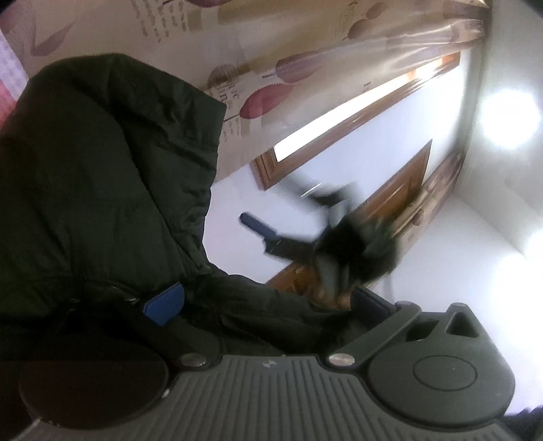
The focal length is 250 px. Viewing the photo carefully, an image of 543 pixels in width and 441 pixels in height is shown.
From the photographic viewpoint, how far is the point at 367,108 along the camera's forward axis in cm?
80.8

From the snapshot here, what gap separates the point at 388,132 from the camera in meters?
1.011

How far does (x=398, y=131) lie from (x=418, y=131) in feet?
0.849

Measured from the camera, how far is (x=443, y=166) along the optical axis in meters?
1.816

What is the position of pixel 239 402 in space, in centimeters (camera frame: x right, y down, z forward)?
(-0.7, 3.8, 4.7)

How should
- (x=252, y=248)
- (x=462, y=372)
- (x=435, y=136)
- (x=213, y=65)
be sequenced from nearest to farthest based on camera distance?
1. (x=462, y=372)
2. (x=213, y=65)
3. (x=252, y=248)
4. (x=435, y=136)

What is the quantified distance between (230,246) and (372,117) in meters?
0.707

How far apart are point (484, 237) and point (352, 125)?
85.25 inches

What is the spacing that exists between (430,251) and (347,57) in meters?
2.018

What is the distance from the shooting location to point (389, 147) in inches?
43.19

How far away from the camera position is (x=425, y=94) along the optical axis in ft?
3.321

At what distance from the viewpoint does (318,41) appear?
467mm

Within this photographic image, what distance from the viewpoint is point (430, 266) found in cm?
193.7

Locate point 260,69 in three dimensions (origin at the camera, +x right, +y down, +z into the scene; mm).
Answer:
(-24, -334, 453)

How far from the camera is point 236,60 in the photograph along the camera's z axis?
0.426m

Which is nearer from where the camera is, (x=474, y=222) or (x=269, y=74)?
(x=269, y=74)

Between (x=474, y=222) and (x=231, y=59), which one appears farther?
(x=474, y=222)
